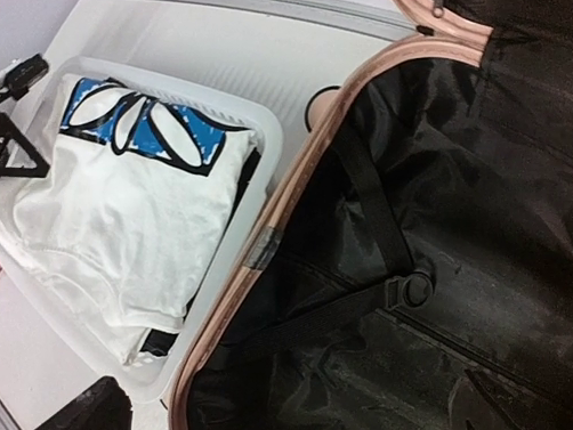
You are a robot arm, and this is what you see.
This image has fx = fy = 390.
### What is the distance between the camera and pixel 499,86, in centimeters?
Estimated at 25.2 cm.

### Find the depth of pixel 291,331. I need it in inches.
About 12.5 in from the camera.

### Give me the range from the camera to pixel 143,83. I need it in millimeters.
It's about 352 mm away.

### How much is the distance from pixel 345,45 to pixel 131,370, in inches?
Straight line: 15.5 in.

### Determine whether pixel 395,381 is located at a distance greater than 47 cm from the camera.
no

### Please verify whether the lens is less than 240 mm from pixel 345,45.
no

